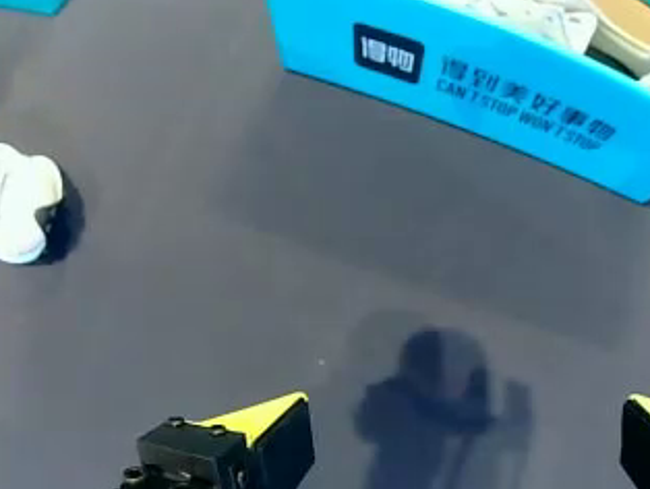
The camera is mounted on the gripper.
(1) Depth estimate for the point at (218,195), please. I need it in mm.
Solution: Around 374 mm.
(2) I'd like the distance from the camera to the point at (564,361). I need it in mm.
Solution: Around 307 mm.
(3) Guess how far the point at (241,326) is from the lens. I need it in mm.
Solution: Around 348 mm.
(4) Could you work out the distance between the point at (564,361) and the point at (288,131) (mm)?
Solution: Around 307 mm.
